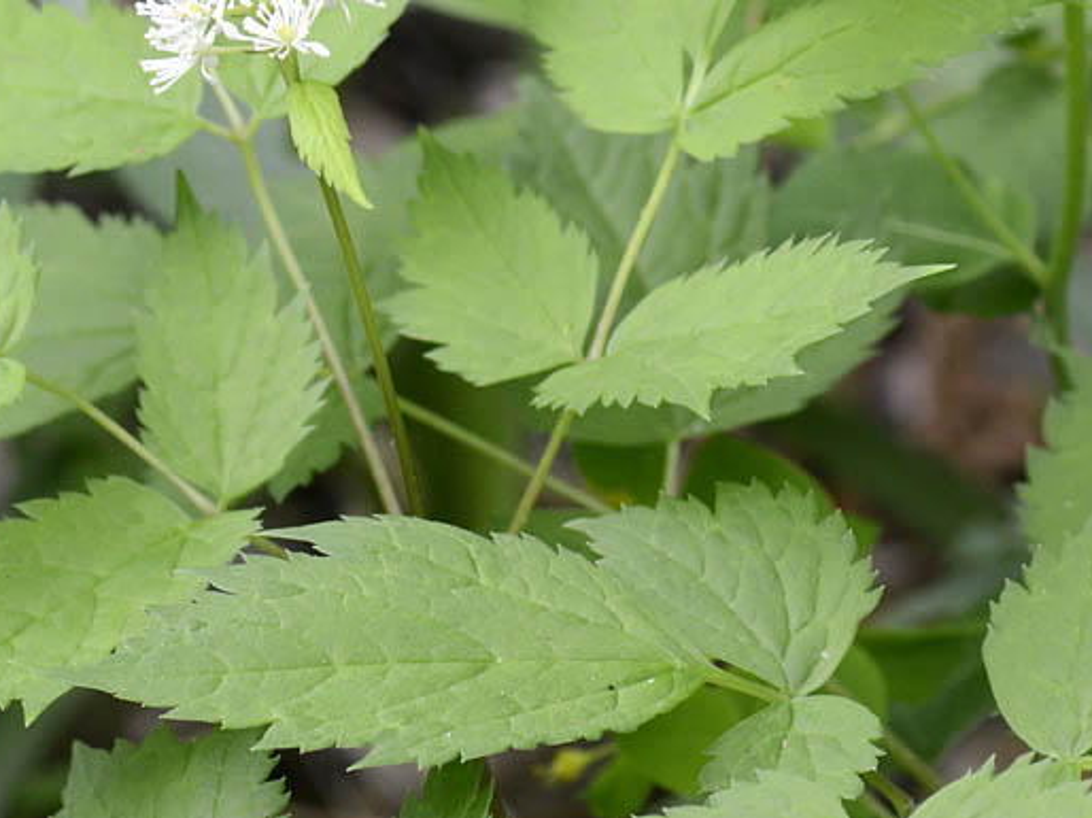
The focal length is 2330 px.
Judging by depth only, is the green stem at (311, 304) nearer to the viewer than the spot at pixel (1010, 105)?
Yep
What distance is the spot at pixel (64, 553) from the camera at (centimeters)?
Roughly 27.1 centimeters from the viewpoint.
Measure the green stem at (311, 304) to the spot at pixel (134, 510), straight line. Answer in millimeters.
About 37 millimeters apart.
